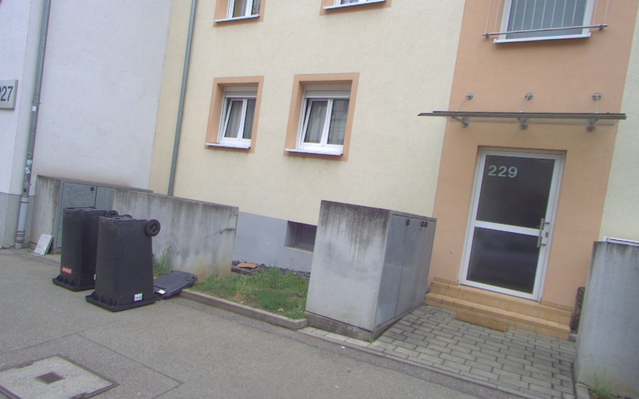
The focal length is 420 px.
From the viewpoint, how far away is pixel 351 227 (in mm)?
4527

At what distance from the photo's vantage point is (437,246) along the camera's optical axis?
6.65 meters

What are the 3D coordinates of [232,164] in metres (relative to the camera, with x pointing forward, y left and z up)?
(8.73, 1.84, 0.70)

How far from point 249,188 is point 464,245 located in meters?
4.24

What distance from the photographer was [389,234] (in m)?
4.33

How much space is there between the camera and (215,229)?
6.18 meters

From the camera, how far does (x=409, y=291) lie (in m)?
5.58

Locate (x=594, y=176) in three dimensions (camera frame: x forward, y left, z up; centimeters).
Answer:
(576, -365, 28)

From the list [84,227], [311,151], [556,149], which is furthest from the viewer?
[311,151]

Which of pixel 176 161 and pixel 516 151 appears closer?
pixel 516 151

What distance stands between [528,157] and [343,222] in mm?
3373

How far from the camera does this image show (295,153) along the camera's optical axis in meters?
7.98

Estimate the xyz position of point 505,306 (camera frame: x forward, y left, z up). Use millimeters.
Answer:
(5942, -2622, -1464)

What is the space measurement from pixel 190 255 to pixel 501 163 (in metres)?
4.82

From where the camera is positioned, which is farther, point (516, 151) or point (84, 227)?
point (516, 151)

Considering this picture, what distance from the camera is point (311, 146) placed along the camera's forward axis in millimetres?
8146

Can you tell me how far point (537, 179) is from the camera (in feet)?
46.8

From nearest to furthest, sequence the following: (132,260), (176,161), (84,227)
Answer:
1. (132,260)
2. (84,227)
3. (176,161)

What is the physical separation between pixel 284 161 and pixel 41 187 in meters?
4.57

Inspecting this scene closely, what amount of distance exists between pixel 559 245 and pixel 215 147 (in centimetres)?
655

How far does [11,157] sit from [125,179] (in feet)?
7.73

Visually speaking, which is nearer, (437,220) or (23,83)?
(437,220)

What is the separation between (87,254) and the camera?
5.20 m
